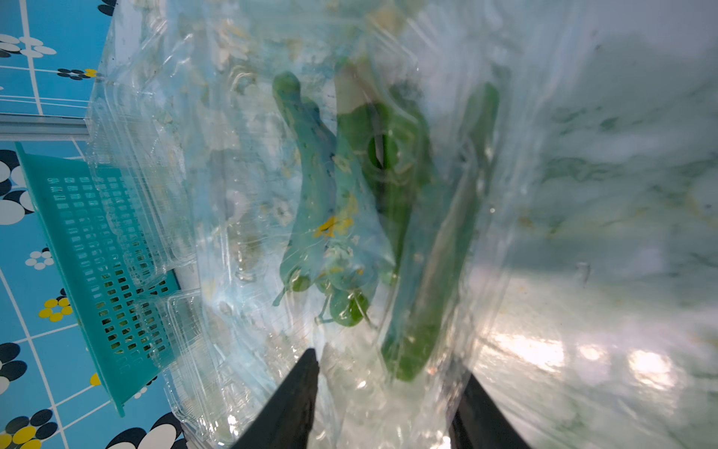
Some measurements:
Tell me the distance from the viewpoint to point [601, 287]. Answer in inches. 3.7in
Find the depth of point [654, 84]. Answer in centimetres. 7.6cm
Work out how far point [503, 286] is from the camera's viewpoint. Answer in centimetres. 11.2cm
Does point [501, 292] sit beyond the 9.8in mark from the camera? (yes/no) No
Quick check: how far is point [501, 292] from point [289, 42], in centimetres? 16.8cm
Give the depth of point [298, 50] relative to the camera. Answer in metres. 0.144m
